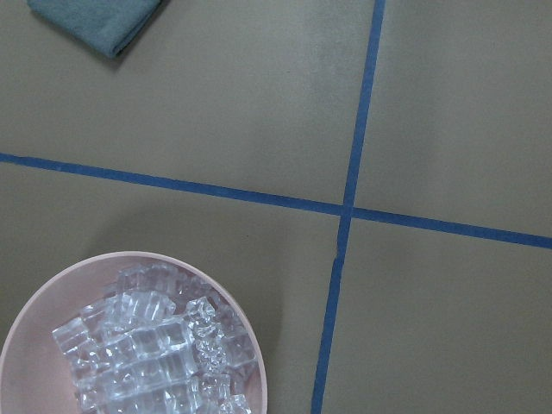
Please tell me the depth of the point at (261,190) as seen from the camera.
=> around 385 millimeters
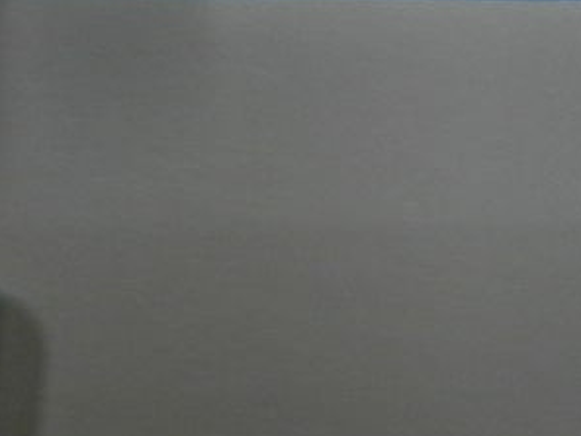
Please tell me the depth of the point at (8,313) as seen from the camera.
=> around 294 millimeters
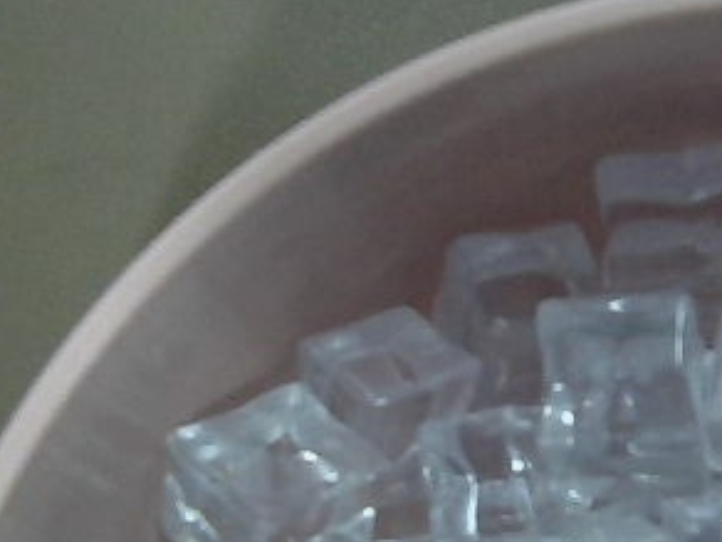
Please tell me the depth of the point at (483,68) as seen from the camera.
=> around 120 millimeters
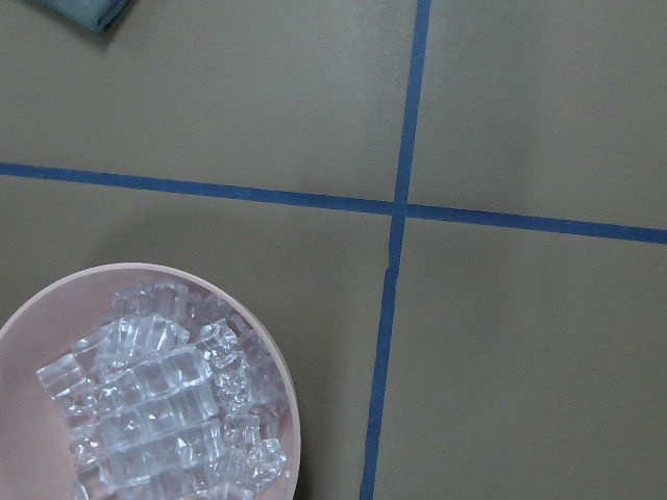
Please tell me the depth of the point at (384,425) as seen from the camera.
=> around 358 millimeters
